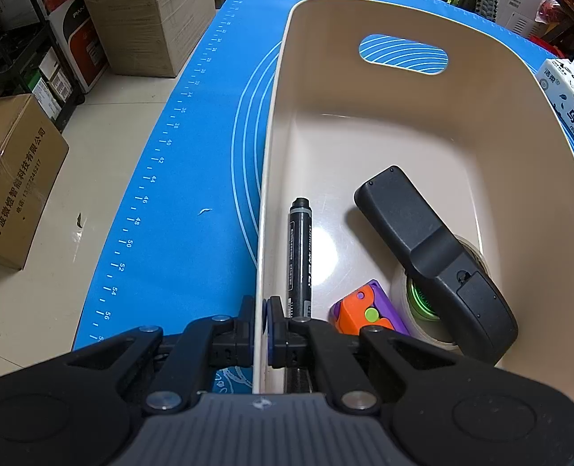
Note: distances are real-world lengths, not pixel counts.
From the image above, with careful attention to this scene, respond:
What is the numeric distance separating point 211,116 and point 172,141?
0.044m

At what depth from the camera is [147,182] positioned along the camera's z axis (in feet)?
0.849

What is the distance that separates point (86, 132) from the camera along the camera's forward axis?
825 mm

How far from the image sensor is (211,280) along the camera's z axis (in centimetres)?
23.3

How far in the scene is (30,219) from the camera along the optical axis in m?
0.669

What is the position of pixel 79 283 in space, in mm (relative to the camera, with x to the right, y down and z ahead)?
(-488, 122, 669)

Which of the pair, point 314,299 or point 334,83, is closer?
point 314,299

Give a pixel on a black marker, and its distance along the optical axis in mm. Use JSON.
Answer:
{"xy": [300, 258], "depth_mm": 228}

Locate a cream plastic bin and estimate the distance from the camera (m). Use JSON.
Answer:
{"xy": [418, 129], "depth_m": 0.296}

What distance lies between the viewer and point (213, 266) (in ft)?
0.777

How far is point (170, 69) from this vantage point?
0.884 m

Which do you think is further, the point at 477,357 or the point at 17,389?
the point at 477,357

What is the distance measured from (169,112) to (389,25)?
214 mm

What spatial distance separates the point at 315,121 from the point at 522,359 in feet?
0.874

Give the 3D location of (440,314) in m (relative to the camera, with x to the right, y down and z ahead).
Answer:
(0.107, 0.056, 0.207)

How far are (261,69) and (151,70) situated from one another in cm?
77.5

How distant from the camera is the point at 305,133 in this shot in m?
0.285

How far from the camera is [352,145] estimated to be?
286 millimetres

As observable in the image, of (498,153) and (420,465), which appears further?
(498,153)
